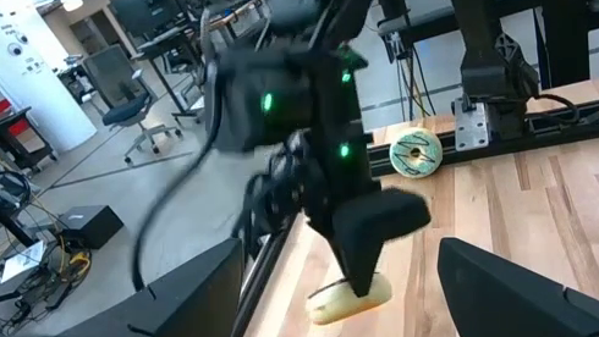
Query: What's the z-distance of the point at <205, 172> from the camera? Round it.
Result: 3.51 m
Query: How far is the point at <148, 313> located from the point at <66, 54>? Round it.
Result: 6.68 m
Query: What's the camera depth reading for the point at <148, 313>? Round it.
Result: 0.06 m
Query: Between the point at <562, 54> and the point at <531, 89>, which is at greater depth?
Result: The point at <562, 54>
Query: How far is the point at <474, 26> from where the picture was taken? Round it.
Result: 0.51 m
